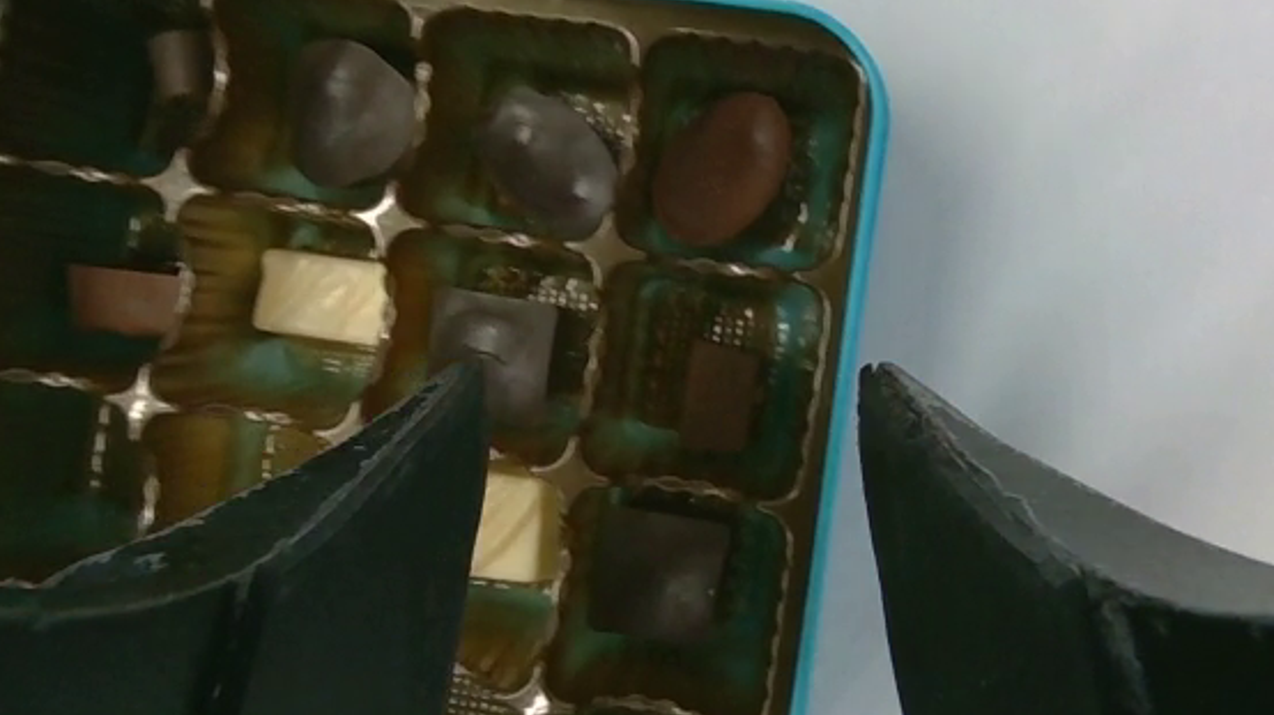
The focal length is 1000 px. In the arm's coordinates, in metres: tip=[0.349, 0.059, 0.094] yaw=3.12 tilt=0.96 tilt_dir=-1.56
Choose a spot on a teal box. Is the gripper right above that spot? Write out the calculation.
Teal box: at (72, 426)
Spot straight below the gripper: (684, 370)
Offset right in the picture ≈ -0.129 m
Offset up in the picture ≈ -0.012 m
Picture right, in the arm's axes = (cos(yaw), sin(yaw)) = (cos(3.12), sin(3.12)) = (-1.000, 0.022)
Picture up, in the arm's axes = (-sin(yaw), cos(yaw)) = (-0.022, -1.000)
Move = offset right × picture right + offset up × picture up = -0.129 × (-1.000, 0.022) + (-0.012) × (-0.022, -1.000) = (0.129, 0.009) m
Target = tip + move = (0.349, 0.059) + (0.129, 0.009) = (0.478, 0.068) m
Distance to move = √(0.129² + 0.009²) = 0.129 m
Lined up (within 0.02 m)? 0.129 ≥ 0.02, so no
